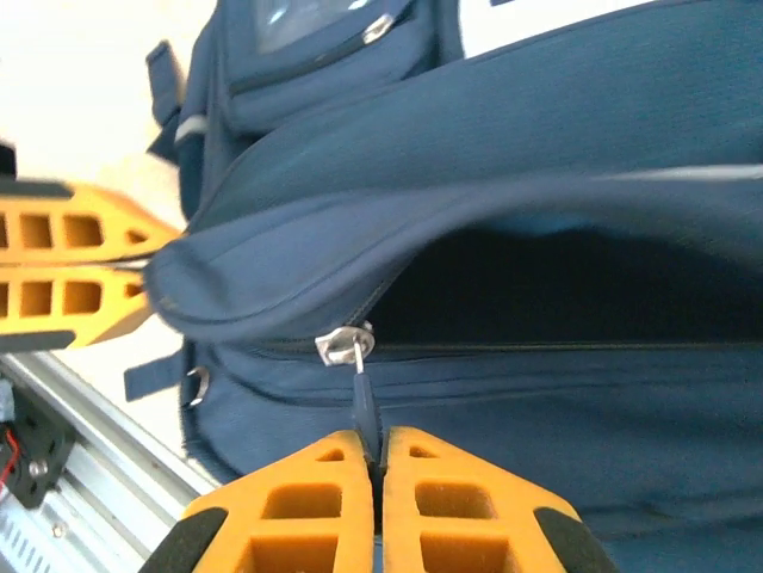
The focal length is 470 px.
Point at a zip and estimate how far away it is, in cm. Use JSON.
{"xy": [383, 24], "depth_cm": 23.3}
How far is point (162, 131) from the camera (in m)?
0.392
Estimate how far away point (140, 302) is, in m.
0.140
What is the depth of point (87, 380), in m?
0.380
